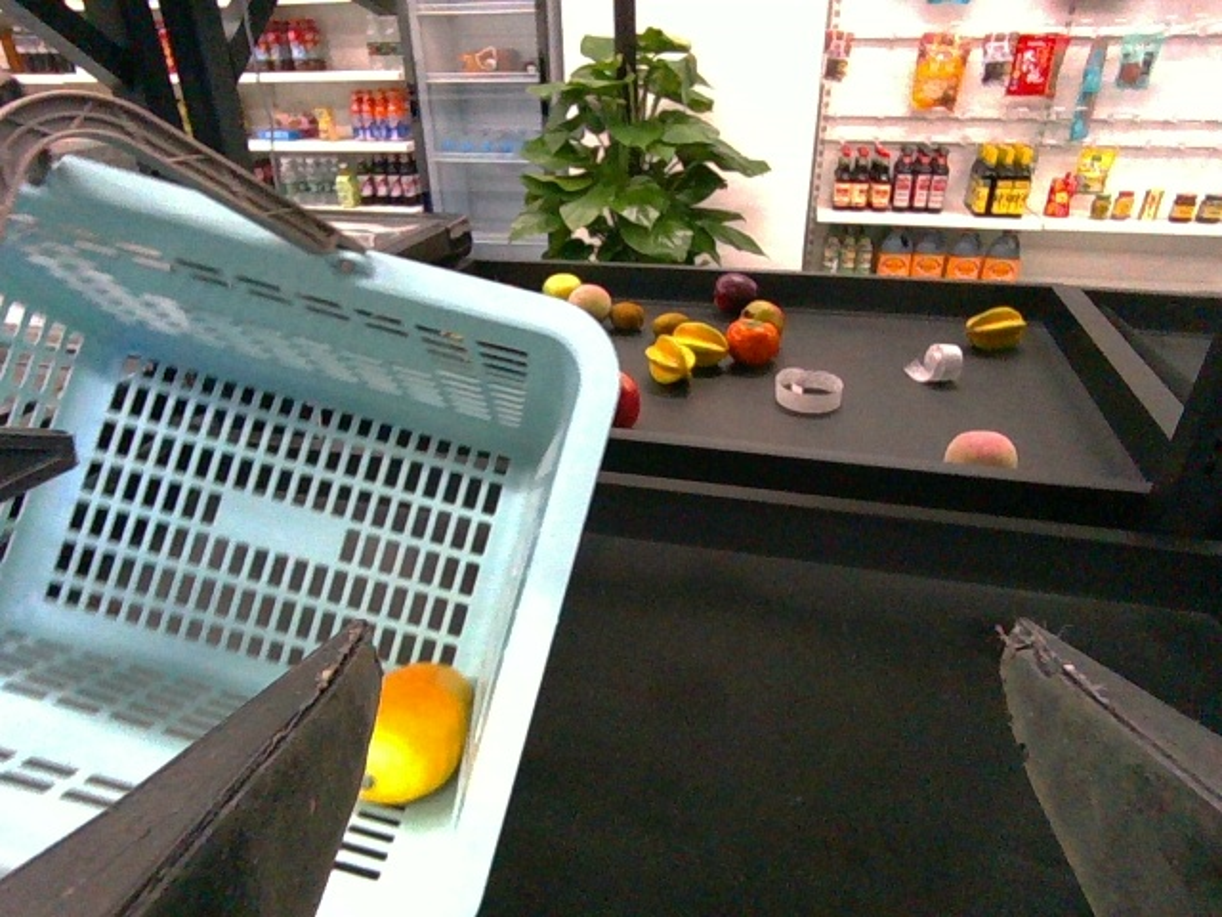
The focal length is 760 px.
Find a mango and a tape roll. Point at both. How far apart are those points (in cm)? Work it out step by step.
Mango: at (411, 730), depth: about 40.5 cm
Tape roll: at (806, 392), depth: about 117.3 cm
Gap across the image: about 48.1 cm
Depth gap = 117.3 - 40.5 = 76.8 cm
Distance = sqrt(gap across the image^2 + depth gap^2) = sqrt(48.1^2 + 76.8^2) = 90.6 cm
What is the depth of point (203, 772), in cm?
7.1
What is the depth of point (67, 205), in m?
0.287
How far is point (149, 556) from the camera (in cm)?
49.1
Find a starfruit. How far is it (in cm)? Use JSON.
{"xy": [993, 331], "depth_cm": 131.9}
